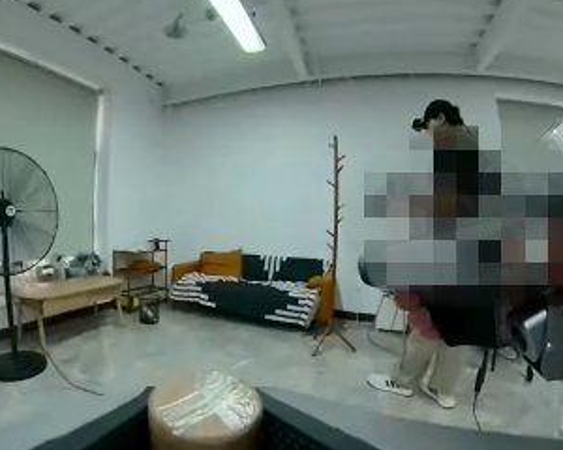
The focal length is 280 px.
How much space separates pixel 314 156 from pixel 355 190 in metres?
0.59

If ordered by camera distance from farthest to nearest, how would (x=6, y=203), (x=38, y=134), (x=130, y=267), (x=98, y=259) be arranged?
(x=130, y=267)
(x=98, y=259)
(x=38, y=134)
(x=6, y=203)

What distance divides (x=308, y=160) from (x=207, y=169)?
1.25 metres

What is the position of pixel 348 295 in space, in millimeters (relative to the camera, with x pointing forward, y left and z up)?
(3153, -749, -759)

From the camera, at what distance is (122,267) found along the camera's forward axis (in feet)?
9.23

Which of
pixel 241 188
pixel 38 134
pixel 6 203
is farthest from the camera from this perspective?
pixel 241 188

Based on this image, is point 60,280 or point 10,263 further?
point 60,280

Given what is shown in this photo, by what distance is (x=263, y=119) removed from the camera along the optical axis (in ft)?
11.12

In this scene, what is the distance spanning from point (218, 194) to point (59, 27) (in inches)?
99.49

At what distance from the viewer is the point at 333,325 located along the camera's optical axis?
2810 mm

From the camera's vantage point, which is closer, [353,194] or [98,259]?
[98,259]

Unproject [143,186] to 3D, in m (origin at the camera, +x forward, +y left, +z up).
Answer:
(3.210, 1.672, 0.511)

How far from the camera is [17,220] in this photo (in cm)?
122.8

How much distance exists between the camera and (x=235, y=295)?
273.5 centimetres

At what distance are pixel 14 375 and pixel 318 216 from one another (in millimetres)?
3101

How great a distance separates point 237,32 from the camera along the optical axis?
2056 mm

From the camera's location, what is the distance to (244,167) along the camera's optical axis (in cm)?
342.2

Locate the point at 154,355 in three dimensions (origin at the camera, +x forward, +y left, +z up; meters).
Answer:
(1.767, 0.879, -0.954)

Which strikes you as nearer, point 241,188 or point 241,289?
point 241,289

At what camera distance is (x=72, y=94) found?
2339mm

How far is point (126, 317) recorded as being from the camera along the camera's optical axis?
244.4 cm

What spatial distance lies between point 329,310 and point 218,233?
1.65 m

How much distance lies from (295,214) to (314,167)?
565mm
